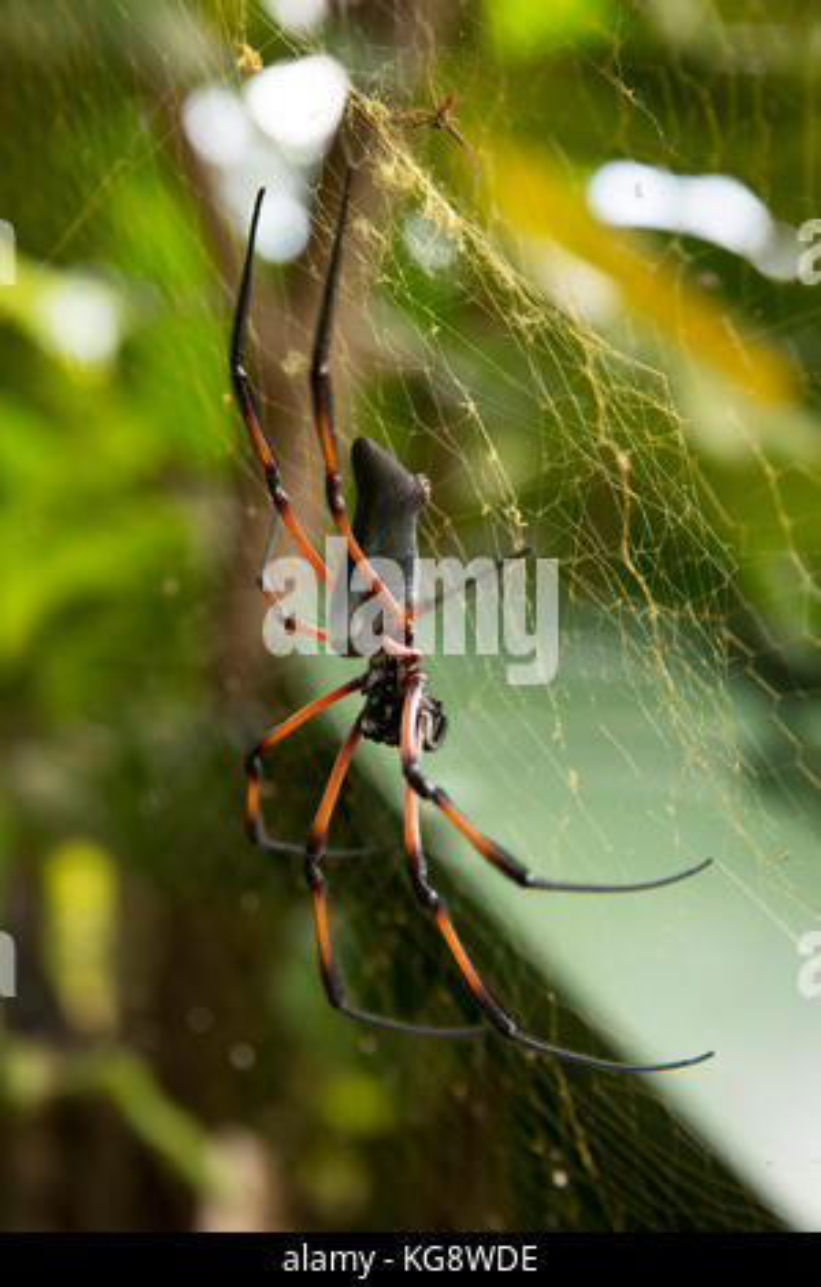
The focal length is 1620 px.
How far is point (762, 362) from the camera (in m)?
0.187
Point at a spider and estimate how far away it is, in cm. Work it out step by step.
Position in the image: (379, 680)
Opposite edges: (255, 204), (469, 1033)
Span in the image = sqrt((469 - 255)^2 + (1033 - 204)^2) = 856 px
True span: about 11.5 cm
Distance = focal length * true span / span in the image = 1620 * 11.5 / 856 = 21.8 cm
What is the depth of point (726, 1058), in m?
0.213
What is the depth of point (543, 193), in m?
0.209
